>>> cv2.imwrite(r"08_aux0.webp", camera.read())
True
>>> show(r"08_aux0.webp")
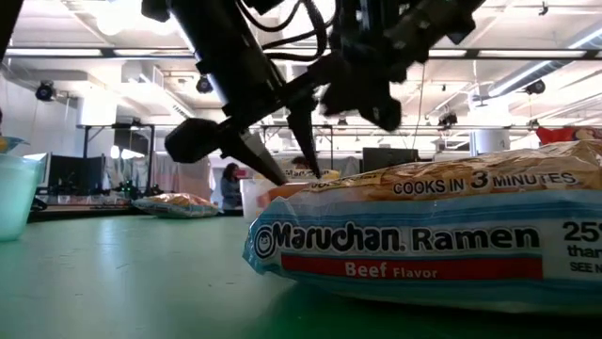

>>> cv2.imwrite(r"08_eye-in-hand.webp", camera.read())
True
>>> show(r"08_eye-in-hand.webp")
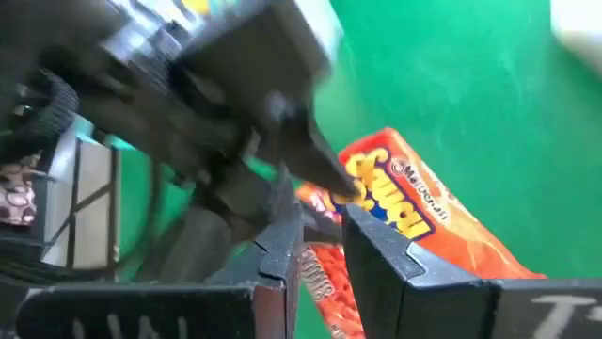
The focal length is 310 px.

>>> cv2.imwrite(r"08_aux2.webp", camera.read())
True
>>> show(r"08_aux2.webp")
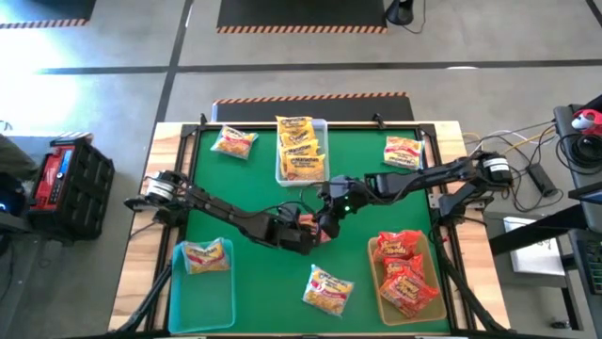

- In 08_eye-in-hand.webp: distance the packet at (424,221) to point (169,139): 0.144 meters
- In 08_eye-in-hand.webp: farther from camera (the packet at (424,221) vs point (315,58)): the packet at (424,221)
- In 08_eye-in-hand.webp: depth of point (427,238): 0.175 meters
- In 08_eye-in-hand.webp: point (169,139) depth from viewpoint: 0.129 meters
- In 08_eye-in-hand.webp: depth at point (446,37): 0.252 meters
